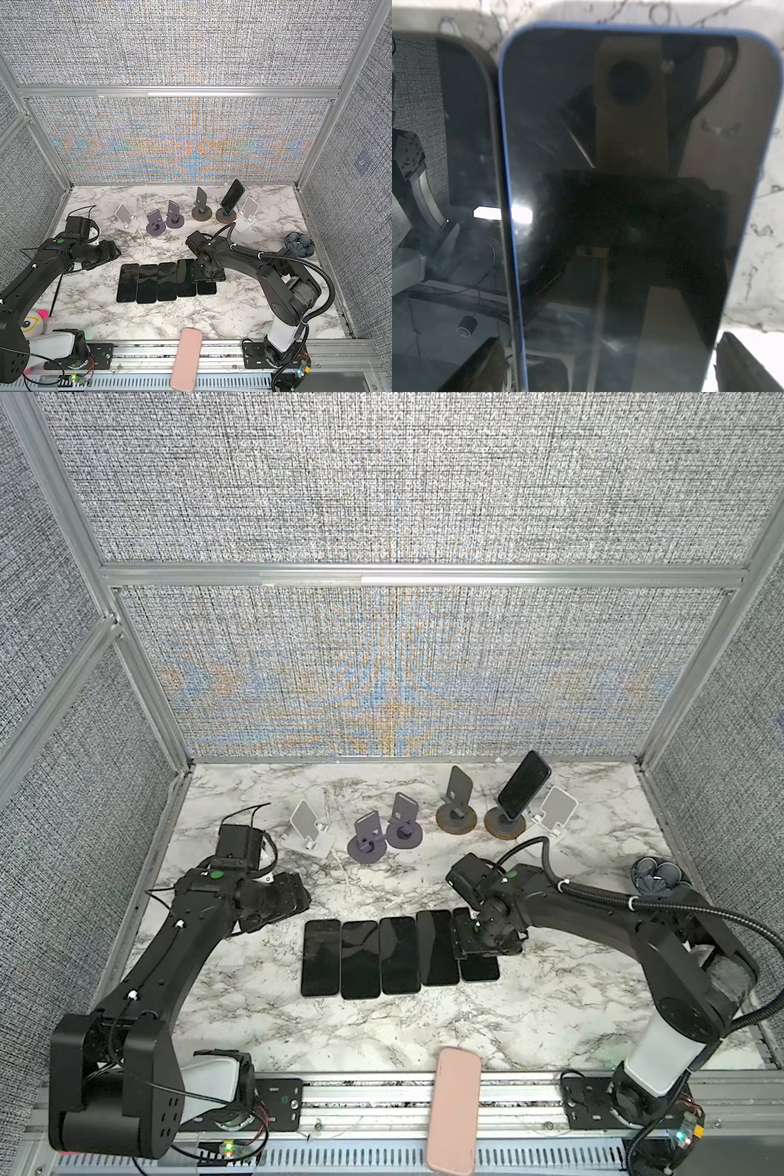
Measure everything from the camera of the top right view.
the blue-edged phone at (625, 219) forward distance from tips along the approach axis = 0.9 cm
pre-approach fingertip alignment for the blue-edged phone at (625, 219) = right: 0.8 cm, then up: 4.6 cm
